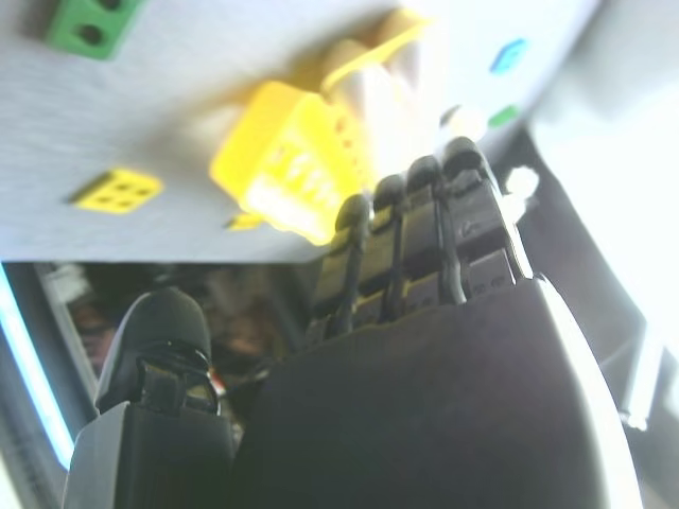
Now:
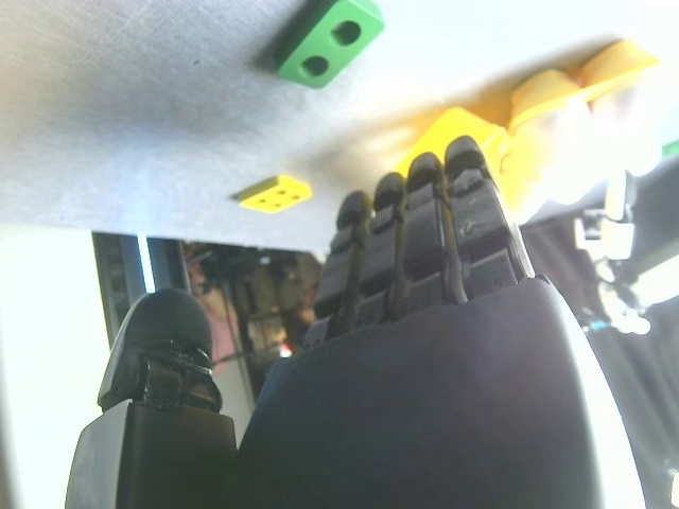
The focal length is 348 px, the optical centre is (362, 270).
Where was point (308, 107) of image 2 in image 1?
[108, 85]
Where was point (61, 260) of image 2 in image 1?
out of view
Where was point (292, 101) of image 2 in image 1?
[85, 78]
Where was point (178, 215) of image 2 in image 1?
[10, 229]
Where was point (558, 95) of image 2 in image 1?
[353, 57]
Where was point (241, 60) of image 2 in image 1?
[9, 35]
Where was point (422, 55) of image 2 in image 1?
[209, 24]
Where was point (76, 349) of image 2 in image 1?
out of view
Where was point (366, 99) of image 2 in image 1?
[171, 73]
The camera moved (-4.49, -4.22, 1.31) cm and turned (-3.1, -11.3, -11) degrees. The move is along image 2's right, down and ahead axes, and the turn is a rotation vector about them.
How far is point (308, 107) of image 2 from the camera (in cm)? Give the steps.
In image 1: (108, 85)
Lens distortion: small
With the camera's turn undone = (108, 85) rotated by (3.1, 11.3, 11) degrees = (231, 45)
Shift in x = 231 − 308 = -77 px
Pixels from centre = 231 − 362 = -131 px
Depth = (focal length × move right − pixels from centre × move ahead) / shift = (348 × (-4.49) − (-131) × 1.31) / (-77) = (-1562.52 − (-171.61)) / (-77) = -1390.91 / (-77) = 18.1 cm
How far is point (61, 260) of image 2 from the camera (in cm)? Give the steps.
In image 1: out of view, so can't triangulate
Depth ≈ 37.1 cm
